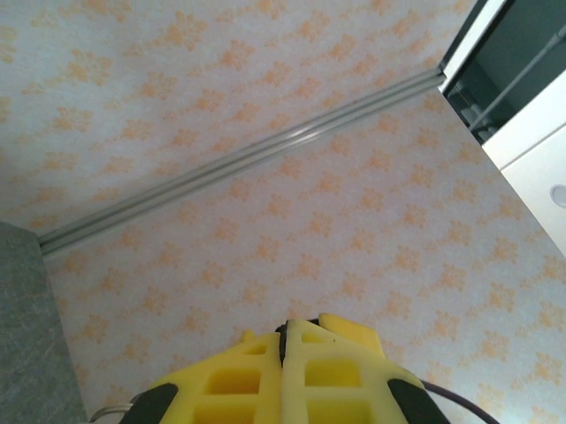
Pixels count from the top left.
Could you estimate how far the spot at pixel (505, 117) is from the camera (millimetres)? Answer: The camera is 2387 millimetres from the spot at pixel (505, 117).
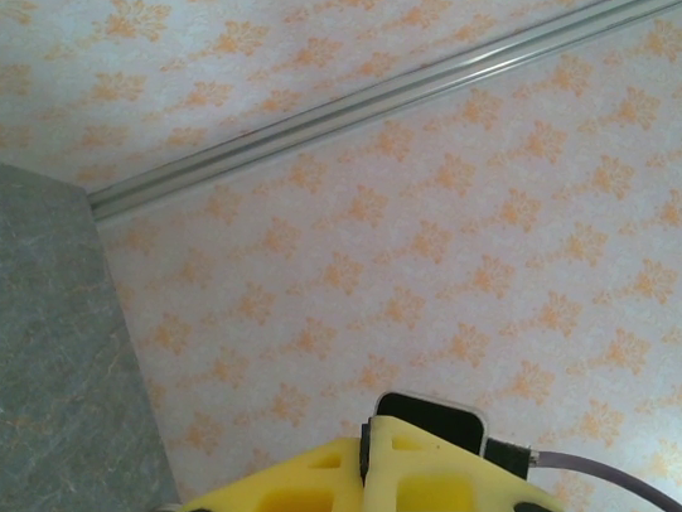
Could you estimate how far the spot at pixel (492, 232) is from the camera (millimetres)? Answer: The camera is 637 millimetres from the spot at pixel (492, 232).
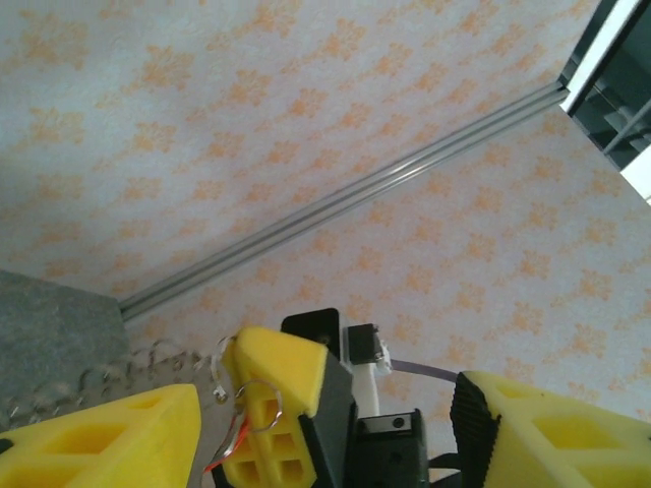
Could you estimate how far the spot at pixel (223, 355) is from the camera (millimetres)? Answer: The camera is 147 millimetres from the spot at pixel (223, 355).
